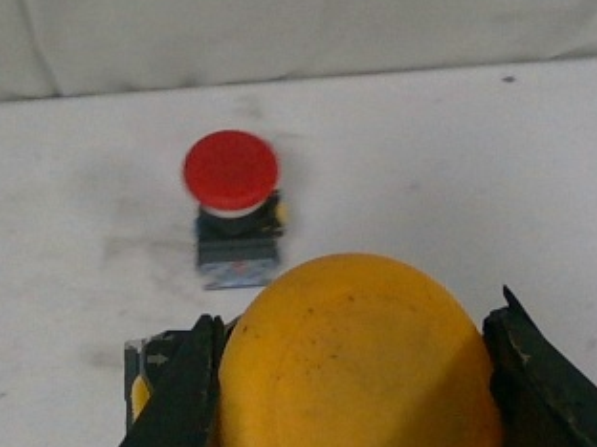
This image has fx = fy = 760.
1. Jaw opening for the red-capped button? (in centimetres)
3.6
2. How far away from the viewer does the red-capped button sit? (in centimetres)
29.6
